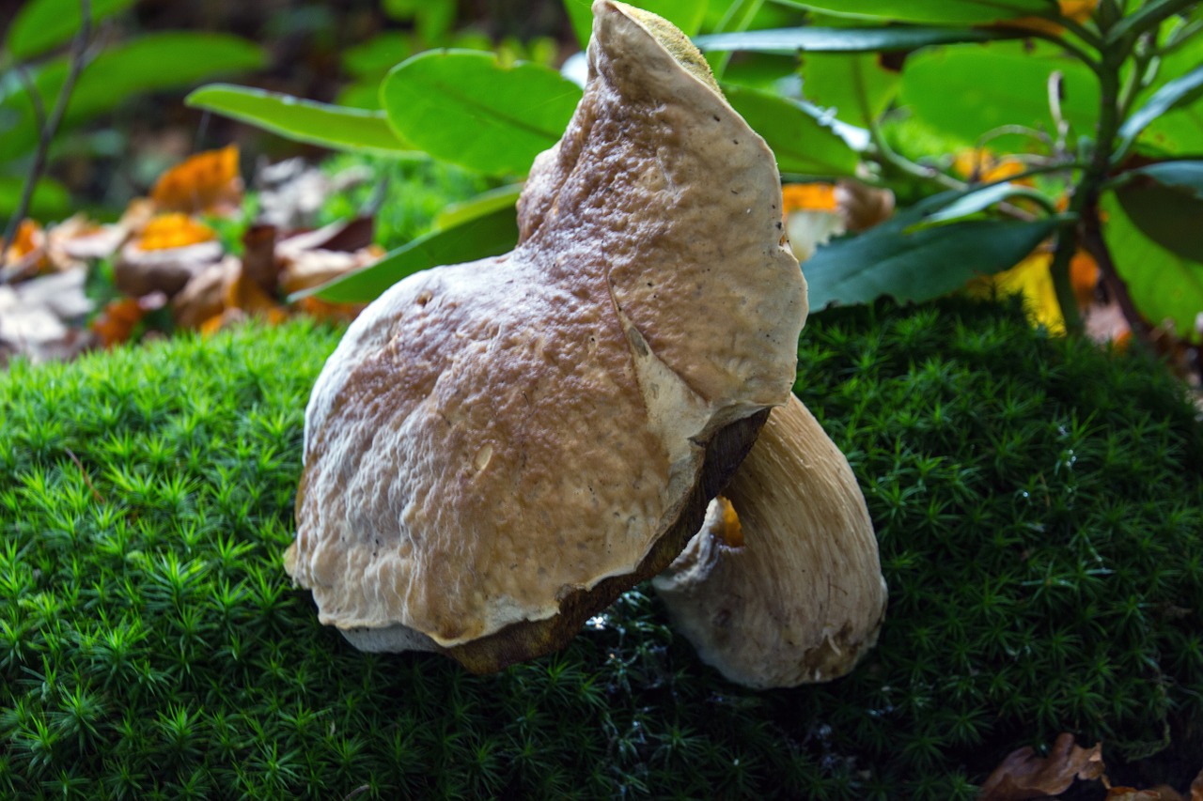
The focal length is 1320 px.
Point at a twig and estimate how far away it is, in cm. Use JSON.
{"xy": [1112, 274], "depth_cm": 44.9}
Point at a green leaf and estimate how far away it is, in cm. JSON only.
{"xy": [846, 38], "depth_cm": 40.2}
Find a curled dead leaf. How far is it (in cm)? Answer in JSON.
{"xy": [1043, 771], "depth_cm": 34.1}
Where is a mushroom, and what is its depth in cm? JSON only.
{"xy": [782, 564], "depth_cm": 32.7}
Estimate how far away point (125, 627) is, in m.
0.334
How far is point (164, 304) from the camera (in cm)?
56.5
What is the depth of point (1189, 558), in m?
0.366
